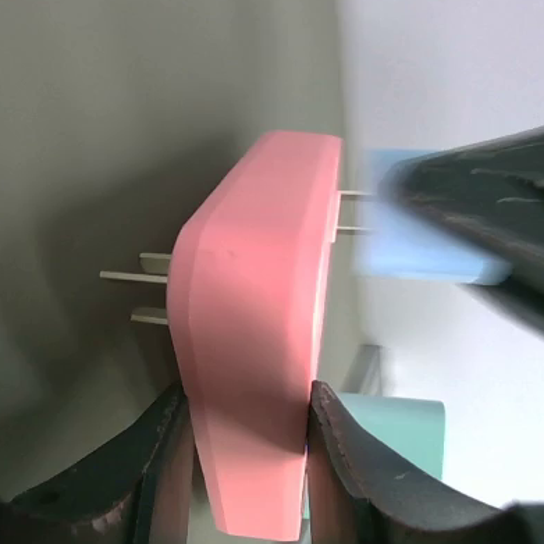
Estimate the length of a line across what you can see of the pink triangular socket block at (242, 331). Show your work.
True size ~ 13.3 cm
Endpoints: (219, 527), (266, 135)
Size in pixels = sqrt((266 - 219)**2 + (527 - 135)**2) = 395 px
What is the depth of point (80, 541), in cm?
5.2
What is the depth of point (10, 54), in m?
0.12
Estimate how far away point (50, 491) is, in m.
0.08
